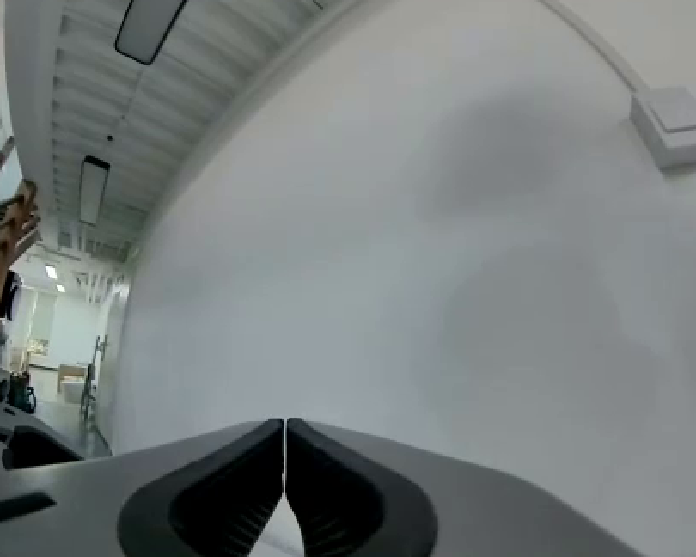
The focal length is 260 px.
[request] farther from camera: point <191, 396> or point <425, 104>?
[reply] point <191, 396>
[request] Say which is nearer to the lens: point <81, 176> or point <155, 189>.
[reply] point <81, 176>
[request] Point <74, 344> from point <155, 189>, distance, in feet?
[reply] approx. 13.7 feet
